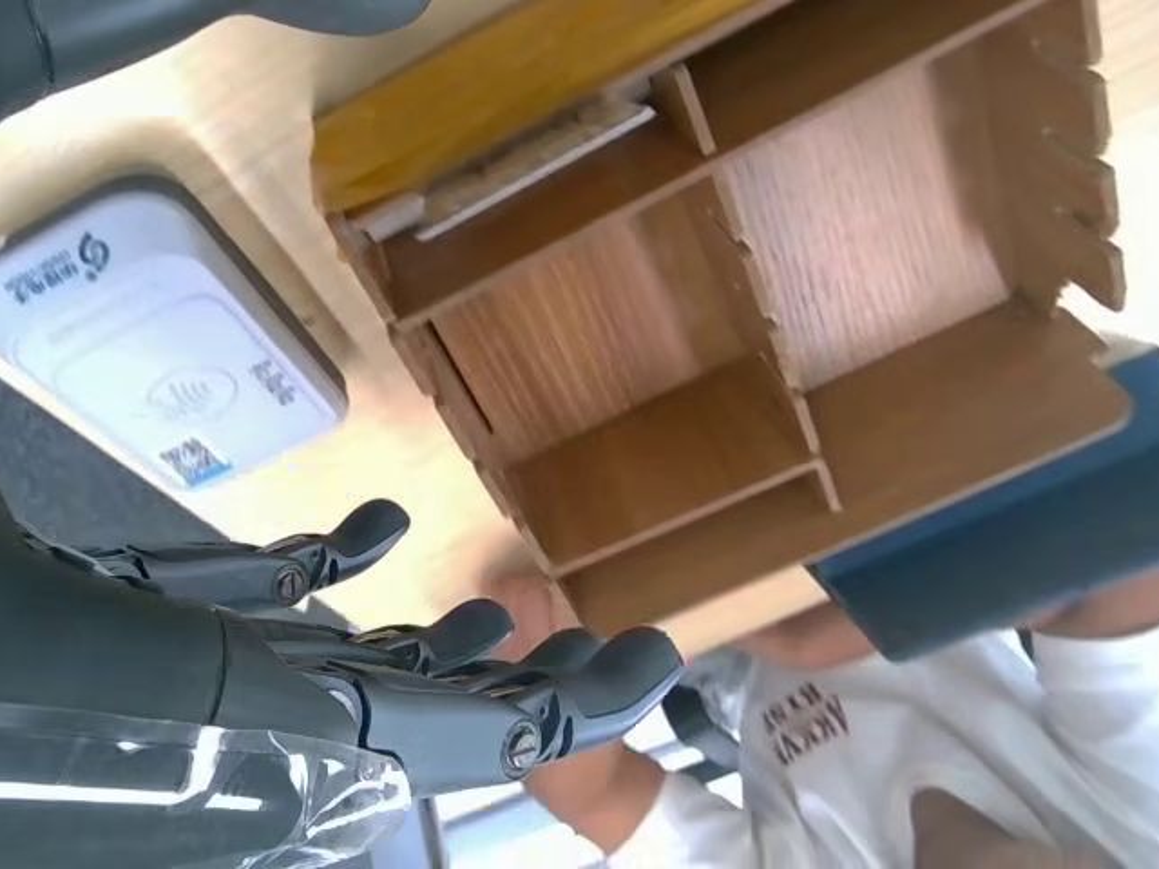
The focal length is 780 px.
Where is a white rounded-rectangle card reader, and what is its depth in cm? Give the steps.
Pixel: (153, 353)
Opposite edges: (44, 220), (252, 467)
Apparent size = √((252 - 44)² + (467 - 220)²) = 323 px
Real size ≈ 12.8 cm
Depth = focal length × real size / apparent size = 780 × 12.8 / 323 = 30.9 cm
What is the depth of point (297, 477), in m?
0.399
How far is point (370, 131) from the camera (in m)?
0.239
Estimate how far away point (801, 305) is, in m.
0.292
